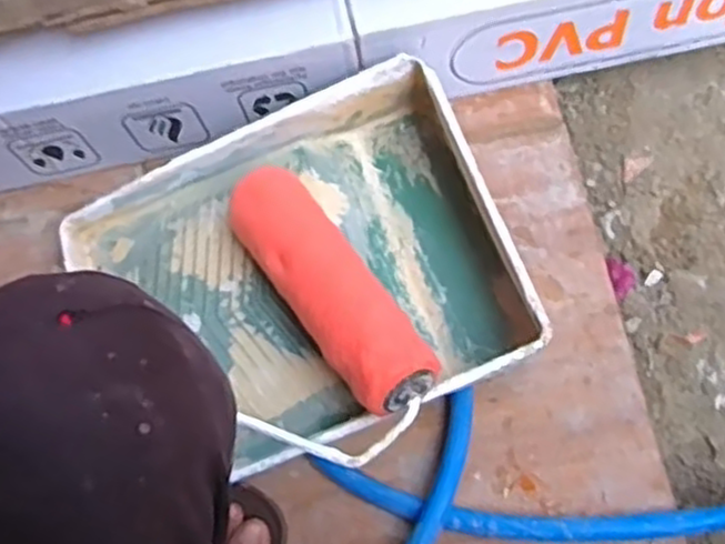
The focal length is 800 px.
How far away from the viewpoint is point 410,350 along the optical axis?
535mm

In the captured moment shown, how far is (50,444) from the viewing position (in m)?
0.223

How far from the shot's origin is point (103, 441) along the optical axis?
227 mm

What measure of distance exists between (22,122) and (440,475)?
17.49 inches

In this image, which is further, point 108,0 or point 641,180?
point 641,180

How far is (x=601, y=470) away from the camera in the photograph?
62.4 cm

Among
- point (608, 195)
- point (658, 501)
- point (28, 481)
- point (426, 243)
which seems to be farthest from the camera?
point (608, 195)

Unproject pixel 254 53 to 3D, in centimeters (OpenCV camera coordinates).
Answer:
(-8.9, -18.1, 66.7)

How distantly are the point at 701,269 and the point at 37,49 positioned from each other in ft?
1.992

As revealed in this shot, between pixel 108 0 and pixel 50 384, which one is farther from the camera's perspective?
pixel 108 0

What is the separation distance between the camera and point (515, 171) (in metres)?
0.718

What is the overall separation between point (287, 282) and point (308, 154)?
0.153 metres

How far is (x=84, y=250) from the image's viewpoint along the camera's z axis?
27.94 inches

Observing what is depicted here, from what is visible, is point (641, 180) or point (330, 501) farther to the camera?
point (641, 180)

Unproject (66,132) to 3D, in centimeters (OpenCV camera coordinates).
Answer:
(-25.3, -11.9, 69.6)

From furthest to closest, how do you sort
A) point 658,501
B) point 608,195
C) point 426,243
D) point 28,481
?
1. point 608,195
2. point 426,243
3. point 658,501
4. point 28,481

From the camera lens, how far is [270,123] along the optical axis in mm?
677

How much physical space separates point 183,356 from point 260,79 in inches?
17.72

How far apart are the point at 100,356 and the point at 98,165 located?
0.551 meters

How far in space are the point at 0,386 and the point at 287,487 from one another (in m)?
0.439

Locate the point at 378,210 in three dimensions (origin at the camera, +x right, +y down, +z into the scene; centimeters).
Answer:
(1.4, -5.3, 69.1)

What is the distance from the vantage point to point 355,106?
26.58 inches

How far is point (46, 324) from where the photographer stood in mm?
249
